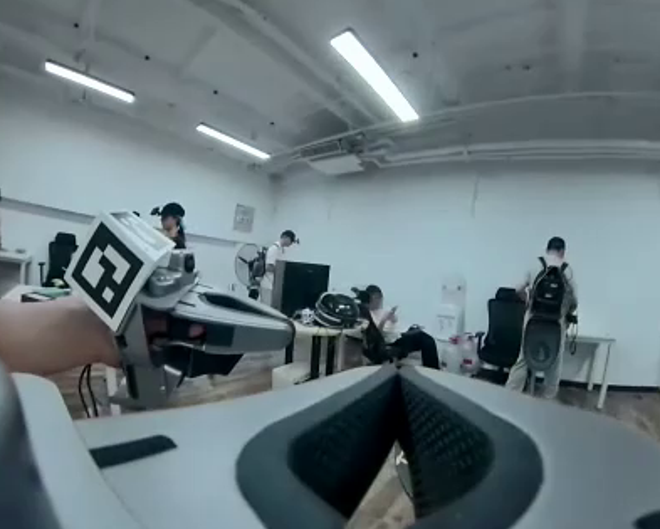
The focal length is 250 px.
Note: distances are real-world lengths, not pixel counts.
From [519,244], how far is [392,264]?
1764 millimetres

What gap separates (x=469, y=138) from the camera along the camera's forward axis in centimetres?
277.4

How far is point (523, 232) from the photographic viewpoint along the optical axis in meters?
2.392

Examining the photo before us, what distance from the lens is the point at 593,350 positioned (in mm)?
1761

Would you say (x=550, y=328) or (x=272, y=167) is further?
(x=272, y=167)

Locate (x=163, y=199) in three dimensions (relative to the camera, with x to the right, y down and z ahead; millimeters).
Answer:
(-2972, -1082, 4265)

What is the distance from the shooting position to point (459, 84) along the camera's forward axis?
8.040ft

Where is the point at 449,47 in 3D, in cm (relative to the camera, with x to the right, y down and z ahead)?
(113.6, -234.1, 197.2)

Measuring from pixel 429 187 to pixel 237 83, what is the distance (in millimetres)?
3050

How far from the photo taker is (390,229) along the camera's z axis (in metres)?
3.669

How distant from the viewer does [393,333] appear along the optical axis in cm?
256.2

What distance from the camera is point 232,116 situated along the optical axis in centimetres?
384.4

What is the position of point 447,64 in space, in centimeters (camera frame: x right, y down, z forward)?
(122.5, -232.3, 221.2)

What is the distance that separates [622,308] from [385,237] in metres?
3.198

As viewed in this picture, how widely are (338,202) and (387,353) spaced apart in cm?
289.9

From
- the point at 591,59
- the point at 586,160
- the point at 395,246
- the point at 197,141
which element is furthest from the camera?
the point at 197,141

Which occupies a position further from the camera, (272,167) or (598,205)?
(272,167)

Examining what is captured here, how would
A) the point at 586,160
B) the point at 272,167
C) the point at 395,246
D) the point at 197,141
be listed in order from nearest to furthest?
the point at 586,160 → the point at 395,246 → the point at 197,141 → the point at 272,167

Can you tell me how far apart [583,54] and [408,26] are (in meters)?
1.926

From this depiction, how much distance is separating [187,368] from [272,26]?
10.250 feet

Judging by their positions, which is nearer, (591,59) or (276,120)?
(591,59)

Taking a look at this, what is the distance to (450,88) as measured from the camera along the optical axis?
2.551m

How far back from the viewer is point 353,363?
308.3cm
